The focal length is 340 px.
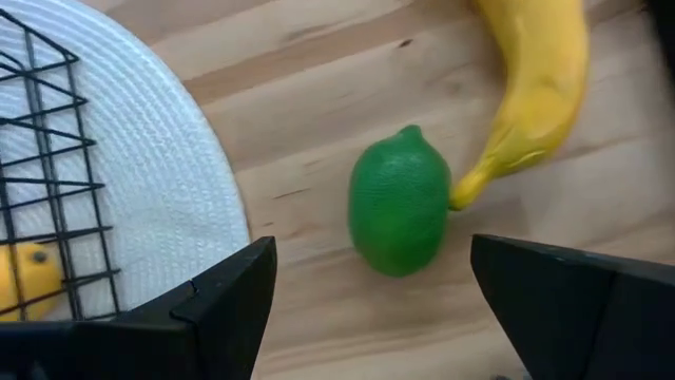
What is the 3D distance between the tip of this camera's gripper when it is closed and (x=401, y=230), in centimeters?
4.1

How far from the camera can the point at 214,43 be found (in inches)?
7.95

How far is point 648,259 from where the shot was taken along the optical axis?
0.597 feet

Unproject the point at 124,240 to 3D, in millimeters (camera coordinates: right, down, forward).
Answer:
(-133, 29, 206)

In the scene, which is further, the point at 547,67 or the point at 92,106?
the point at 92,106

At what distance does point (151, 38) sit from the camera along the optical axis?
0.205 m

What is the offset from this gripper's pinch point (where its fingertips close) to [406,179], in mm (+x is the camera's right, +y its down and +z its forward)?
(16, -24, 37)

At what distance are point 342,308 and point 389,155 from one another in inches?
3.86

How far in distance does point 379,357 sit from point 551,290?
14.4 centimetres

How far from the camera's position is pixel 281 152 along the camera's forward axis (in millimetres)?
201

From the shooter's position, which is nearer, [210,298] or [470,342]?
[210,298]

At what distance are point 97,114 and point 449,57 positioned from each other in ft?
0.695

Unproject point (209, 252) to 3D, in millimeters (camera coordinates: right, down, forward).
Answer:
(-80, 36, 203)

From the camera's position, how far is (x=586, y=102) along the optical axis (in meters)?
0.184

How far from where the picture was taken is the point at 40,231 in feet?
0.680

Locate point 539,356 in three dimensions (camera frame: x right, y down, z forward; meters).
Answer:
(0.044, 0.037, 0.077)

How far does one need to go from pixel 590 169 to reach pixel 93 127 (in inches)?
11.37

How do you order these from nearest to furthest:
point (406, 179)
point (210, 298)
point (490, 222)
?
point (210, 298) → point (406, 179) → point (490, 222)

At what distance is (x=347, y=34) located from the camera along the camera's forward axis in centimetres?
19.7

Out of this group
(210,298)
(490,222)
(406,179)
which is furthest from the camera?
(490,222)

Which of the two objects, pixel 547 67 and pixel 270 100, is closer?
pixel 547 67

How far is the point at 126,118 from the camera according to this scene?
204mm

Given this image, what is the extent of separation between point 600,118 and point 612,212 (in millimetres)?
51

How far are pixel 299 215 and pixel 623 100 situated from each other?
0.189m

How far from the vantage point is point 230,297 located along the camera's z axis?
71mm

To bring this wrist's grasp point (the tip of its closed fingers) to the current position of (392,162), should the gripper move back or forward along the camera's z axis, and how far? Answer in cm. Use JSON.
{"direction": "forward", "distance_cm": 4.0}

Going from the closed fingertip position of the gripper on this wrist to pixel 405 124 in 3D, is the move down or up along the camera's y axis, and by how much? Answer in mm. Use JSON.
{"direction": "up", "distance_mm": 57}
